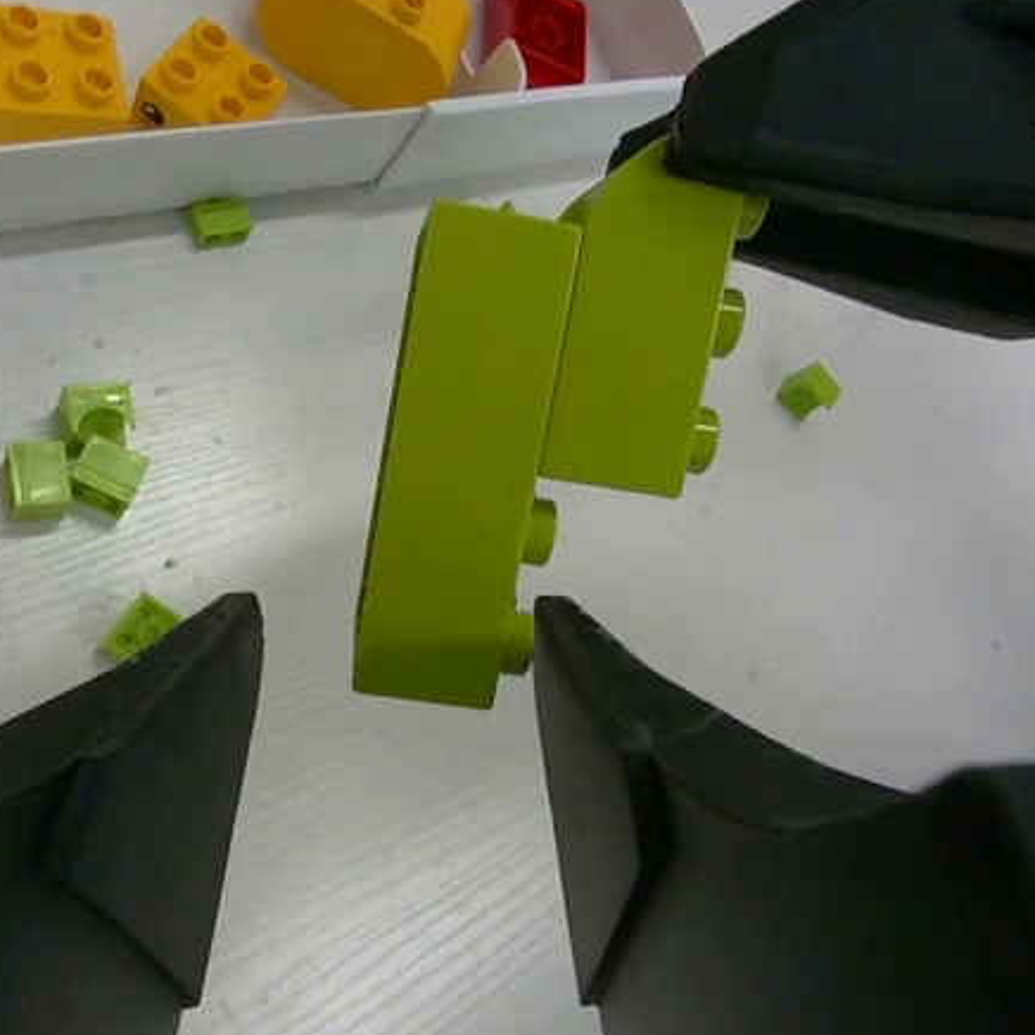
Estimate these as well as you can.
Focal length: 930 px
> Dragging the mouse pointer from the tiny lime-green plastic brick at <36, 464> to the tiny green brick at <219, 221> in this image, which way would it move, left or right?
right
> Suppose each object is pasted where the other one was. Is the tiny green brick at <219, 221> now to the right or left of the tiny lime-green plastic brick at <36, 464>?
left
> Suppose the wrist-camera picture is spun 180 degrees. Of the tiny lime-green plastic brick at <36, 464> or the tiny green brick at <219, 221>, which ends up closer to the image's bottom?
the tiny green brick
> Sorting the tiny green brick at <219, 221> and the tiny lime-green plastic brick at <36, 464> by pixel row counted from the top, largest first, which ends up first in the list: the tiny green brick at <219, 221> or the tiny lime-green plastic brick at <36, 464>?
the tiny lime-green plastic brick
